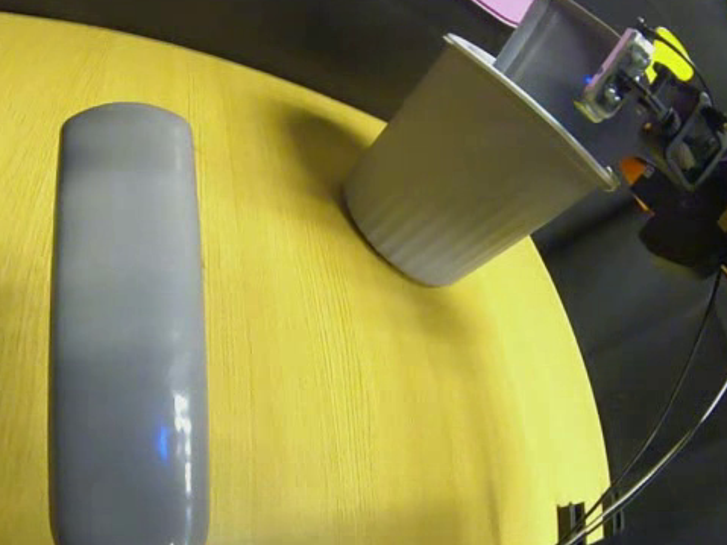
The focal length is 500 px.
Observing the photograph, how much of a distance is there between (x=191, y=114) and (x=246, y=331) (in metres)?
0.293

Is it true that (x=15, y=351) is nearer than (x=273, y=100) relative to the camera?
Yes

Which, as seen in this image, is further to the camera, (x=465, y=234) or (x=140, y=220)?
(x=465, y=234)

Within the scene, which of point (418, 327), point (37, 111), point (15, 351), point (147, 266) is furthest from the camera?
point (418, 327)

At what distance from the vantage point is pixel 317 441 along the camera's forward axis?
1.106 feet

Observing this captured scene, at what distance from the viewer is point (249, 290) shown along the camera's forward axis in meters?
0.376

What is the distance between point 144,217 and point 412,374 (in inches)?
14.71

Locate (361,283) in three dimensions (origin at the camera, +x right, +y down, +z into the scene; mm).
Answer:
(-1, 11, 474)

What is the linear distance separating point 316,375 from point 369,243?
19.9 cm

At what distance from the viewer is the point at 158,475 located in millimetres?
85

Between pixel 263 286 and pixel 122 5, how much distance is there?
1.491ft

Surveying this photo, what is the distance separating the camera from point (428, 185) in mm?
464

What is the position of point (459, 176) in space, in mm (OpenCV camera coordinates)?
(96, -99, 445)

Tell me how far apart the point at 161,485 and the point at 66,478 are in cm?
2.1

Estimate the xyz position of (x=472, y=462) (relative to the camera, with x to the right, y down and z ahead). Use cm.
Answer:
(12.3, 19.5, 44.1)

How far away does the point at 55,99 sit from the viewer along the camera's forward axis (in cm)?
38.0

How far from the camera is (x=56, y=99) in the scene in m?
0.382

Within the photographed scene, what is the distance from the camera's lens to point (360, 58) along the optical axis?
634 mm

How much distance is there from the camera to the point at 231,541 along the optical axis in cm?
25.2

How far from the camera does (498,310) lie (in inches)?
24.90

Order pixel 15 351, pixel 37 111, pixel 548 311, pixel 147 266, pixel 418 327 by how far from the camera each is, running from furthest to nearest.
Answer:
1. pixel 548 311
2. pixel 418 327
3. pixel 37 111
4. pixel 15 351
5. pixel 147 266

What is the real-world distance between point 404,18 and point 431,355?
46.6 cm

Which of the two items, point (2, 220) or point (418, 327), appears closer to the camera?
point (2, 220)
